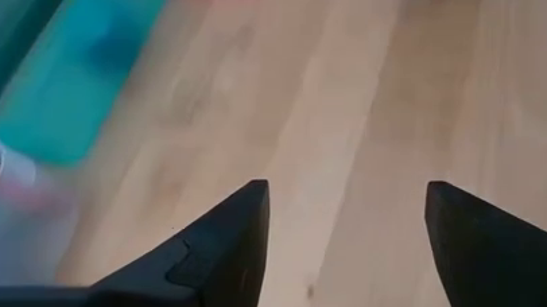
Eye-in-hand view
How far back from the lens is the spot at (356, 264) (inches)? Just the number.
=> 8.3
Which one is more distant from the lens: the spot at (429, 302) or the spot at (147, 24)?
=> spot at (147, 24)
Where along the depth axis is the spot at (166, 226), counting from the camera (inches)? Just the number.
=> 10.1
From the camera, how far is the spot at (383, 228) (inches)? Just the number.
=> 8.4
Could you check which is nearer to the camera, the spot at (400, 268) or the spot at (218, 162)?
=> spot at (400, 268)
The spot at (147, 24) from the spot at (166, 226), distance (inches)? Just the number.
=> 6.3
